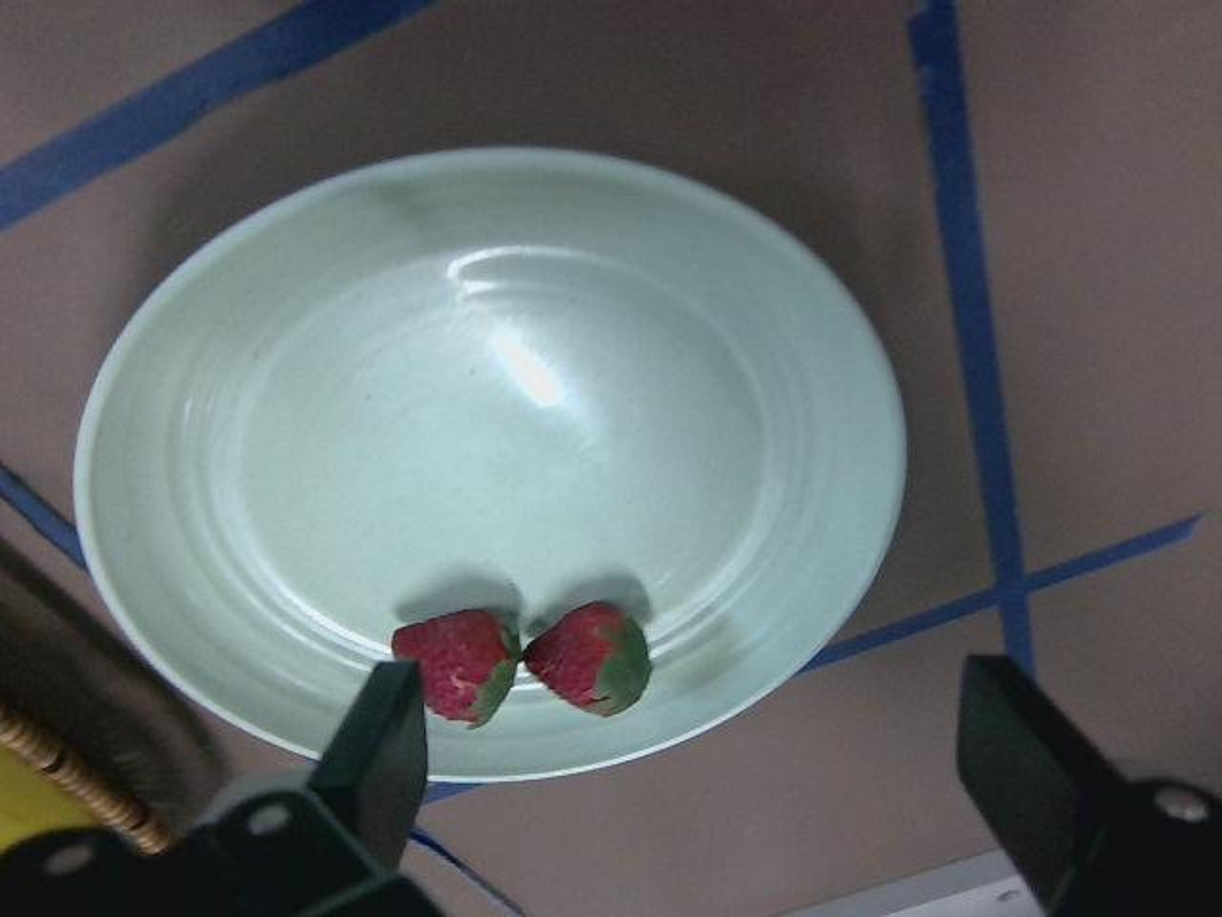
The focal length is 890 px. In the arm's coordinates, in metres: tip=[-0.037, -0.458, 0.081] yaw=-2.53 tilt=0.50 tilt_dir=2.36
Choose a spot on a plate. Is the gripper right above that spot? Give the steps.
Plate: pixel (527, 383)
Going straight down, the gripper lands at: (643, 401)
Gap right in the picture ≈ -0.028 m
Gap up in the picture ≈ 0.009 m
Picture right, in the arm's axes = (cos(yaw), sin(yaw)) = (cos(-2.53), sin(-2.53)) = (-0.819, -0.574)
Picture up, in the arm's axes = (-sin(yaw), cos(yaw)) = (0.574, -0.819)
Move = gap right × picture right + gap up × picture up = -0.028 × (-0.819, -0.574) + 0.009 × (0.574, -0.819) = (0.028, 0.009) m
Goal = tip + move = (-0.037, -0.458) + (0.028, 0.009) = (-0.009, -0.449) m
Length of the move = √(0.028² + 0.009²) = 0.029 m
Lined up (within 0.02 m)? 0.029 ≥ 0.02, so no
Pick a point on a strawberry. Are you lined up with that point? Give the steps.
Strawberry: pixel (468, 650)
Going straight down, the gripper lands at: (643, 401)
Gap right in the picture ≈ -0.051 m
Gap up in the picture ≈ -0.064 m
Picture right, in the arm's axes = (cos(yaw), sin(yaw)) = (cos(-2.53), sin(-2.53)) = (-0.819, -0.574)
Picture up, in the arm's axes = (-sin(yaw), cos(yaw)) = (0.574, -0.819)
Move = gap right × picture right + gap up × picture up = -0.051 × (-0.819, -0.574) + (-0.064) × (0.574, -0.819) = (0.005, 0.082) m
Goal = tip + move = (-0.037, -0.458) + (0.005, 0.082) = (-0.032, -0.376) m
Length of the move = √(0.005² + 0.082²) = 0.082 m
Lined up (within 0.02 m)? 0.082 ≥ 0.02, so no
